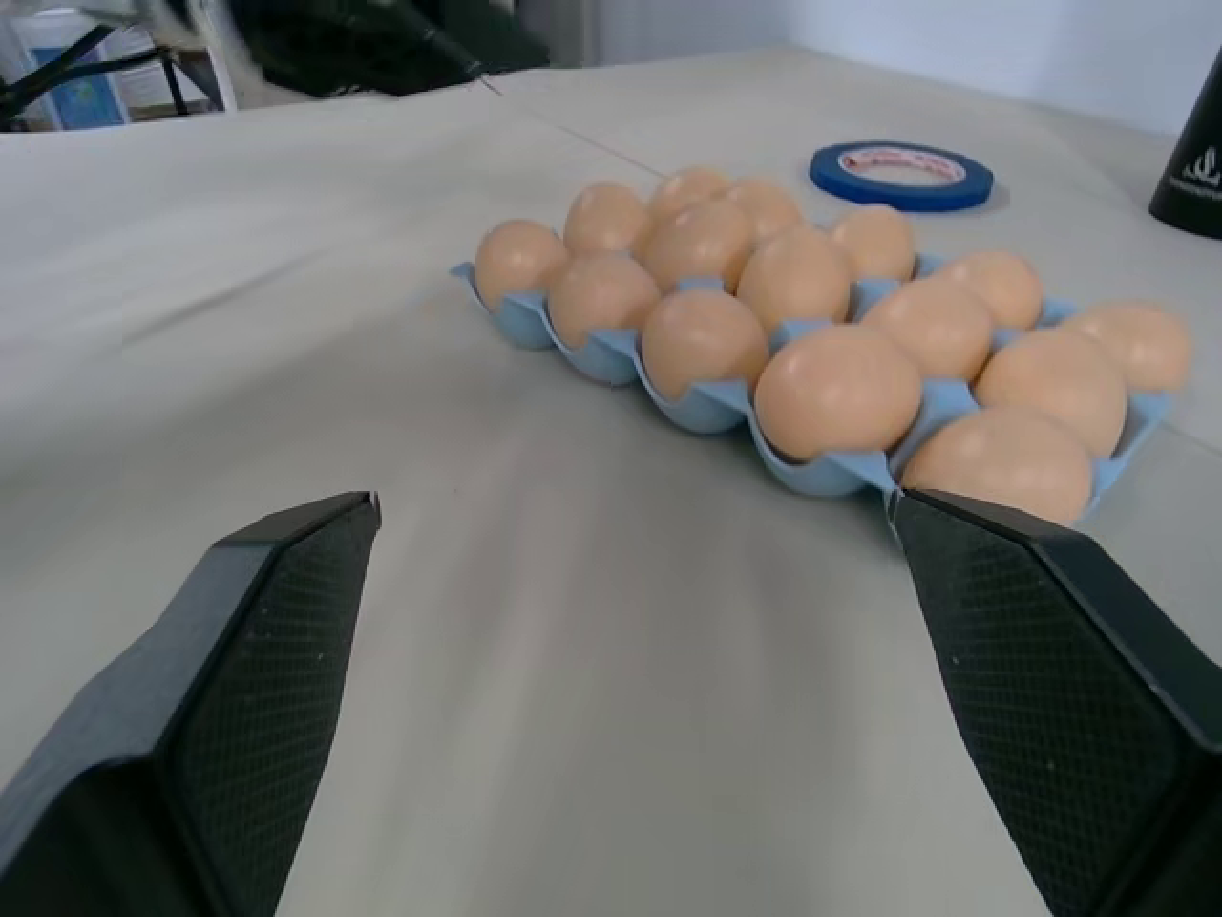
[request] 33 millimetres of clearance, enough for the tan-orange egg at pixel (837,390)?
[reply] No.
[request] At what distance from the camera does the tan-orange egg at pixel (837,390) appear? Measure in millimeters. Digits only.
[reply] 222
